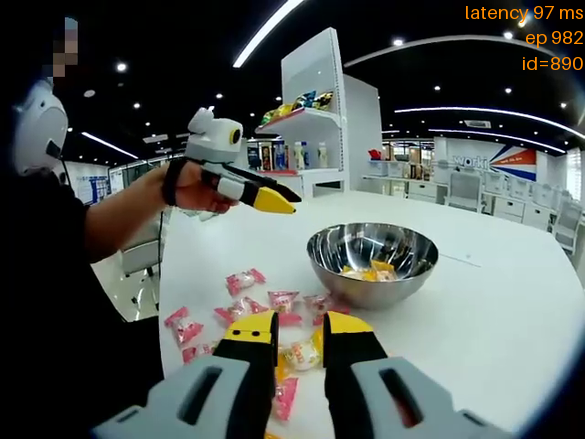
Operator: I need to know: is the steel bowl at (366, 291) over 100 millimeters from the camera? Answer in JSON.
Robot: {"result": true}
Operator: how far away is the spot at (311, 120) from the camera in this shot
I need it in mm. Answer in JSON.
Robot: {"result_mm": 1117}
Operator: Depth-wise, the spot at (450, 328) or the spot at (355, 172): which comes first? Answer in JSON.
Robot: {"result": "spot at (450, 328)"}
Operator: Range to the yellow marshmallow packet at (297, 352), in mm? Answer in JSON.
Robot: {"result_mm": 174}
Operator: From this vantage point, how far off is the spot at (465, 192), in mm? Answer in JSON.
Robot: {"result_mm": 1541}
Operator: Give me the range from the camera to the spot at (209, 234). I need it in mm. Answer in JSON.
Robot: {"result_mm": 620}
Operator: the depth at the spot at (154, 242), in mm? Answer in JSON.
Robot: {"result_mm": 1483}
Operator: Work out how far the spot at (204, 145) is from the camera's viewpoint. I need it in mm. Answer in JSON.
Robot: {"result_mm": 223}
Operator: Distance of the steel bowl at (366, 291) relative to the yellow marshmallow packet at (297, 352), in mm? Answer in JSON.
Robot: {"result_mm": 102}
